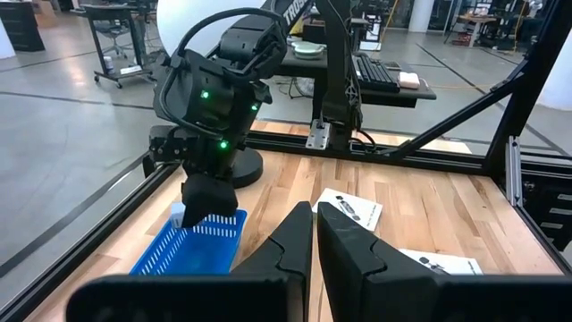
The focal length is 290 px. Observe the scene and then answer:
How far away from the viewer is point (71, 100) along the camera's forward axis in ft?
10.445

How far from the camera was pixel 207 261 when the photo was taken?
44.0cm

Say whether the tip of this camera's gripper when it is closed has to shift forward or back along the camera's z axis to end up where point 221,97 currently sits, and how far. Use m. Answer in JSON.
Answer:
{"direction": "forward", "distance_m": 0.197}

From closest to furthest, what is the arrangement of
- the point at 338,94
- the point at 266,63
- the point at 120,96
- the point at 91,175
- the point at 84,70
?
the point at 266,63 < the point at 338,94 < the point at 91,175 < the point at 120,96 < the point at 84,70

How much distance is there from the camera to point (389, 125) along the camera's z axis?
2.642 m

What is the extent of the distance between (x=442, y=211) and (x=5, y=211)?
227.4 centimetres

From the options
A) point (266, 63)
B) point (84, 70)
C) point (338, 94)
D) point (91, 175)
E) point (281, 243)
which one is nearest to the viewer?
point (281, 243)

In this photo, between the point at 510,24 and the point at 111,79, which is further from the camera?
the point at 510,24

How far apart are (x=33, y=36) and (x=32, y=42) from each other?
0.093 m

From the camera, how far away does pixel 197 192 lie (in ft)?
1.027

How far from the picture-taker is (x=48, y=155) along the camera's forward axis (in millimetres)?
2222

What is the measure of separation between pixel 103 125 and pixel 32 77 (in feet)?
7.147

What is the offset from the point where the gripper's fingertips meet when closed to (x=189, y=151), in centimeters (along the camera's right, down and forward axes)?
(-12.9, -3.4, 23.6)

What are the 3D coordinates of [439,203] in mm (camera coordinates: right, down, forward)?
(304, 80, 581)

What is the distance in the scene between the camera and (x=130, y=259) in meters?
0.439

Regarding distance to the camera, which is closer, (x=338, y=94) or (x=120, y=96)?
(x=338, y=94)

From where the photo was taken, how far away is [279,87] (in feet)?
12.217

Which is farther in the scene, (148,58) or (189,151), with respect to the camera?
(148,58)

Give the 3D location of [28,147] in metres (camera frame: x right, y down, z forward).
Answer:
(-2.106, -0.134, 2.314)

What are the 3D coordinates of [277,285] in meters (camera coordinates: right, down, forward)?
(-0.001, 0.014, 0.034)

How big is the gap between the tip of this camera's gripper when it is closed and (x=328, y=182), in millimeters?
534

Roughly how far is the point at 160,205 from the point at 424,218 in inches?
19.66

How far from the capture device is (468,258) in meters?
0.463

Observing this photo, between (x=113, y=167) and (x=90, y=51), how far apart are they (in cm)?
408.9

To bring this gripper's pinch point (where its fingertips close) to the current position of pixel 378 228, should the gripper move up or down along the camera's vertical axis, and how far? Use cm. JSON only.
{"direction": "down", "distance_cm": 9.7}

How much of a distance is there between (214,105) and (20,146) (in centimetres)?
289.6

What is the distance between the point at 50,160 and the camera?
216.3 cm
